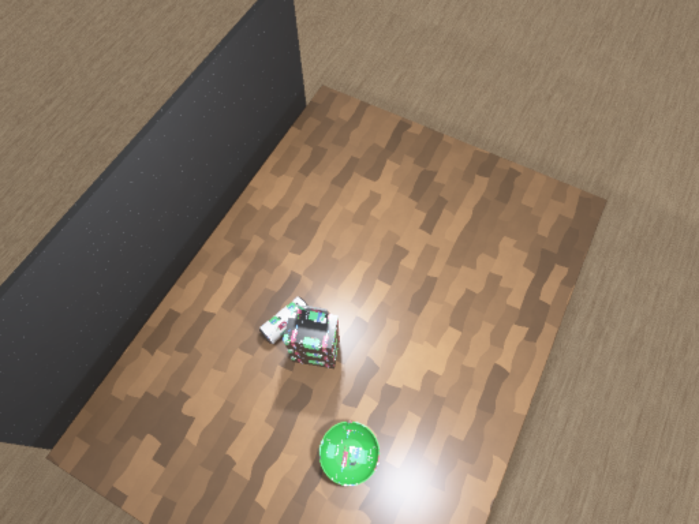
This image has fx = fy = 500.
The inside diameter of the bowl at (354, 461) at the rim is 132 mm.
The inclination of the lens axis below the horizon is 65°.
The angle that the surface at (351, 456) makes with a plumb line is 90°.
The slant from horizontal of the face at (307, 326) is 0°.
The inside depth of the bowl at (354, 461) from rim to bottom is 49 mm.
